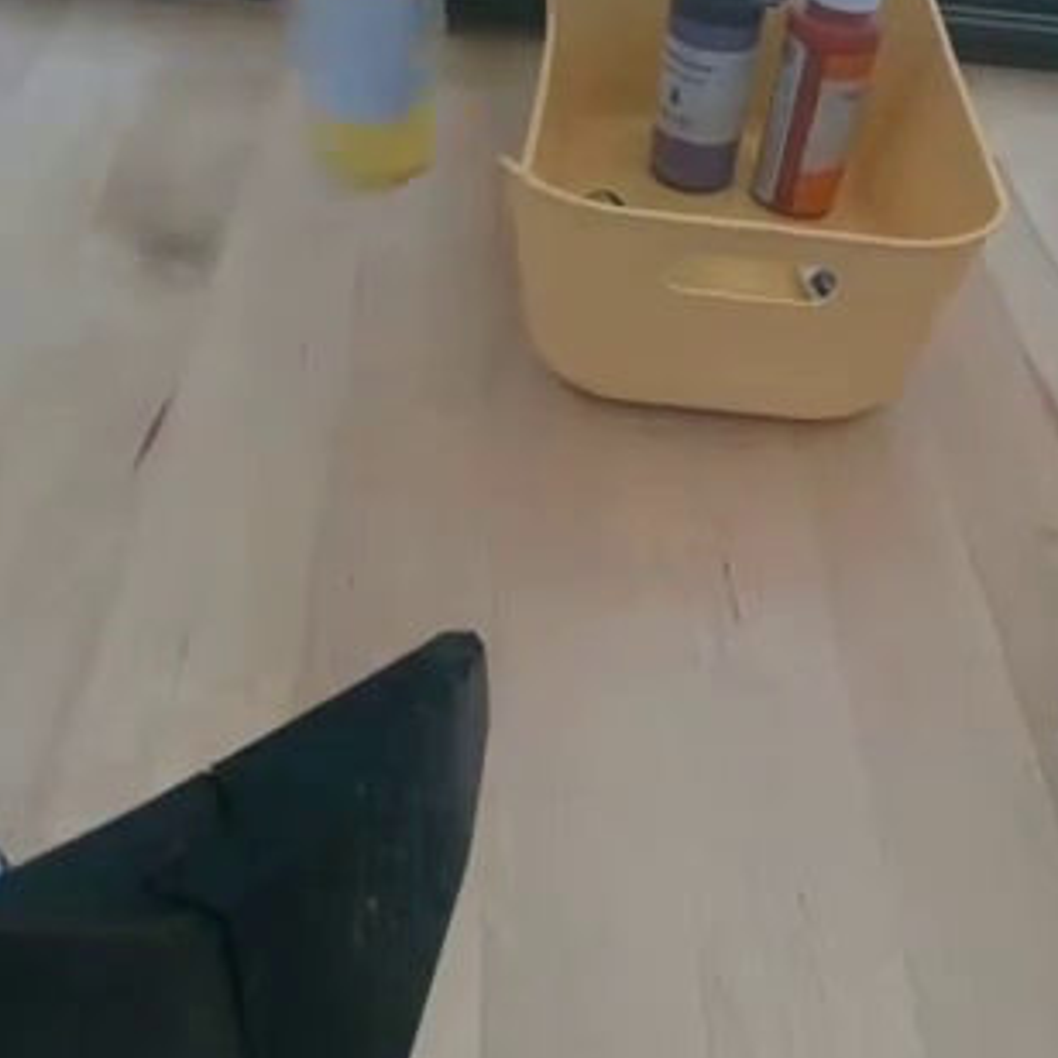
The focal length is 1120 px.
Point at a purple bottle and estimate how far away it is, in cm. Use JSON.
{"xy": [719, 5], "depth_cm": 36.6}
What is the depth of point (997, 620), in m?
0.310
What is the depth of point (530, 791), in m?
0.255
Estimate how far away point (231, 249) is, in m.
0.373
